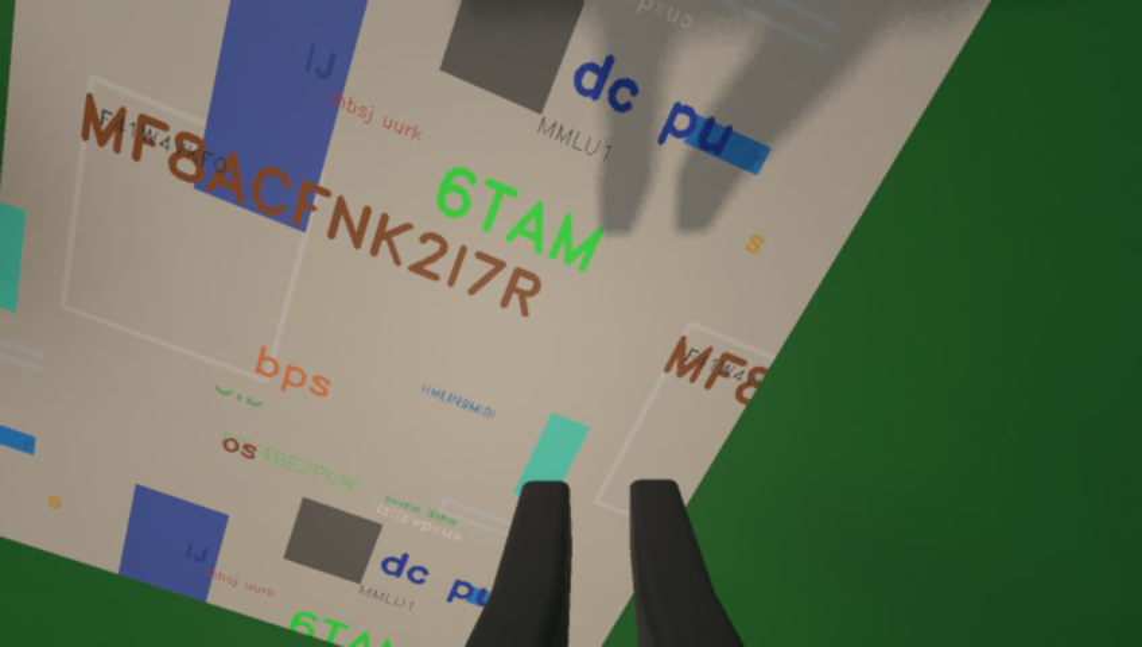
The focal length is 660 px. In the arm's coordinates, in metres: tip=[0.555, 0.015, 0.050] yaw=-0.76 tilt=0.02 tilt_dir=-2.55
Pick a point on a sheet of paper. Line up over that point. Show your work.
Sheet of paper: at (414, 276)
Where the gripper would land: (597, 333)
Offset right in the picture ≈ -0.050 m
Offset up in the picture ≈ 0.018 m
Picture right, in the arm's axes = (cos(yaw), sin(yaw)) = (cos(-0.76), sin(-0.76)) = (0.725, -0.689)
Picture up, in the arm's axes = (-sin(yaw), cos(yaw)) = (0.689, 0.725)
Move = offset right × picture right + offset up × picture up = -0.050 × (0.725, -0.689) + 0.018 × (0.689, 0.725) = (-0.024, 0.048) m
New position = tip + move = (0.555, 0.015) + (-0.024, 0.048) = (0.531, 0.063) m
Distance to move = √((-0.024)² + 0.048²) = 0.054 m
Lined up before the move (within 0.02 m)? 0.054 ≥ 0.02, so no
